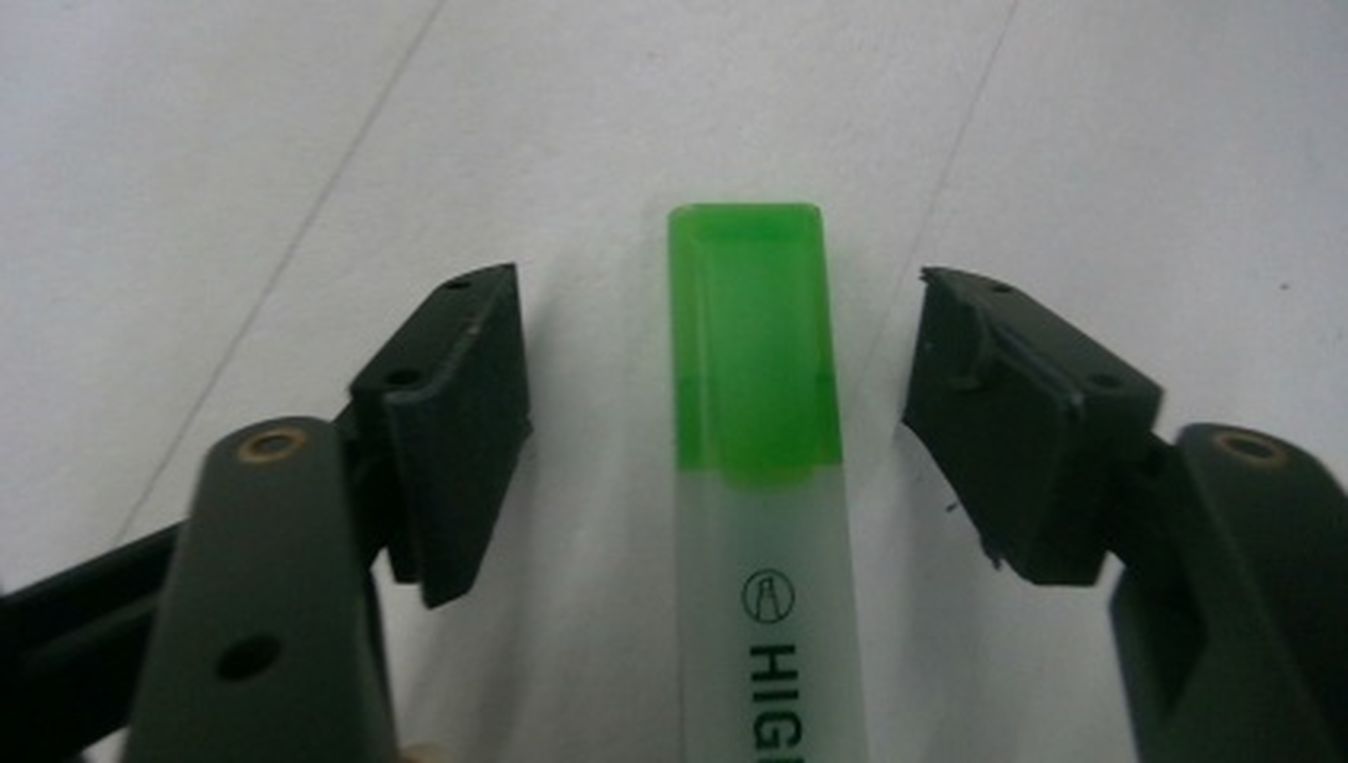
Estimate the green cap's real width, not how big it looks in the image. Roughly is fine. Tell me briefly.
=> Around 2 cm across.
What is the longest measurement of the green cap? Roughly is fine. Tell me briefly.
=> It's 4 cm long.
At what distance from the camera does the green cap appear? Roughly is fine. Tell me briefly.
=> It's roughly 9 cm from the lens.
